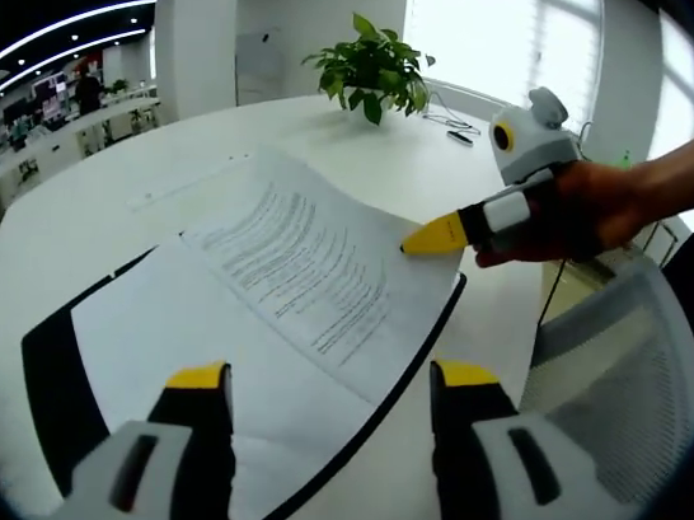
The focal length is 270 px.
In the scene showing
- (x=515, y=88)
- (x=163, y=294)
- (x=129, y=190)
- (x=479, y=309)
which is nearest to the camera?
(x=163, y=294)

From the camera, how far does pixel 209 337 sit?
20.6cm

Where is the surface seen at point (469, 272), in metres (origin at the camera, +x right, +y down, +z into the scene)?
(0.156, 0.018, 0.315)

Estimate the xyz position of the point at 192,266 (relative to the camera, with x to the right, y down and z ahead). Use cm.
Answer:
(-17.1, 0.9, 26.2)

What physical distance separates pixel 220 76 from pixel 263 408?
310.3cm

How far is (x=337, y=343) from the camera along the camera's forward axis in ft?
0.713

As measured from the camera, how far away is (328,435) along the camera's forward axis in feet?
0.527

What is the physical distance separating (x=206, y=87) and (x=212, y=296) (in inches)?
113.84

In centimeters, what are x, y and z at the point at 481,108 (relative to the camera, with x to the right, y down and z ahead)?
(115.2, -123.8, 177.8)

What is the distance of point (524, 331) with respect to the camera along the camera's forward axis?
0.823ft

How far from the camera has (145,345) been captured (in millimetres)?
187

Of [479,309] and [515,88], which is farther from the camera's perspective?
[515,88]

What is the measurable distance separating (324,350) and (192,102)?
2.908m

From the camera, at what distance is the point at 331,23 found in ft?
6.247

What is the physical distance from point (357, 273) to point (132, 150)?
778 mm

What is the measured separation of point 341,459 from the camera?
15.3cm

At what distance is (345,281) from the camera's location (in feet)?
0.884

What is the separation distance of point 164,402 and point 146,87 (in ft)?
19.367

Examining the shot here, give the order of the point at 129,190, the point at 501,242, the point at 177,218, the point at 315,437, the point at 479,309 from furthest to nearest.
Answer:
the point at 129,190
the point at 177,218
the point at 479,309
the point at 501,242
the point at 315,437

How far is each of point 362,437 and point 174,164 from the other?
0.603m

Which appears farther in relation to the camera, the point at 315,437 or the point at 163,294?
the point at 163,294

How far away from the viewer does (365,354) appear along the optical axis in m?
0.212

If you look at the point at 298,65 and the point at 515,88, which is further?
the point at 298,65
